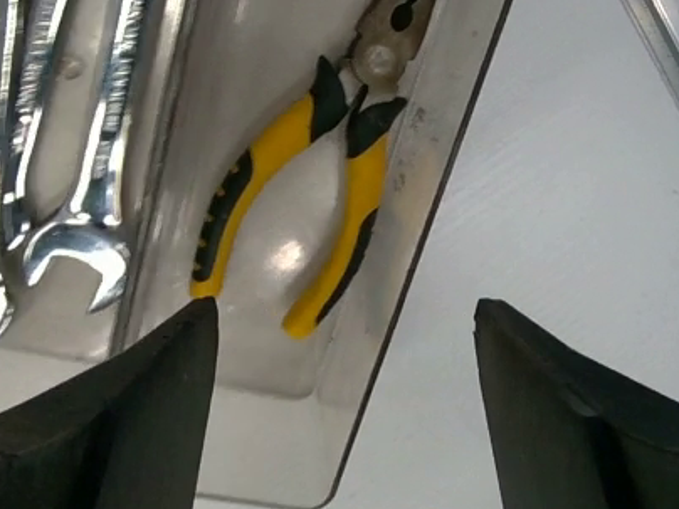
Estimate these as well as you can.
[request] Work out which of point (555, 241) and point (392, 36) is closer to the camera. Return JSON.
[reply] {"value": "point (392, 36)"}
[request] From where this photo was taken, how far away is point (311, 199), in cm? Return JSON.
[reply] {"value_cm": 24.9}
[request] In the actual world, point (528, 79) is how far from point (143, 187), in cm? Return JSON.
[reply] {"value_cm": 14.6}
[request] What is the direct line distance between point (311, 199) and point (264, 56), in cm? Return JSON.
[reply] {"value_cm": 5.5}
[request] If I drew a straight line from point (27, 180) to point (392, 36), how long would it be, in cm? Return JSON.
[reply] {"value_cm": 13.7}
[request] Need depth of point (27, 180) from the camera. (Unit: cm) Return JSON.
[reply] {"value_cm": 23.4}
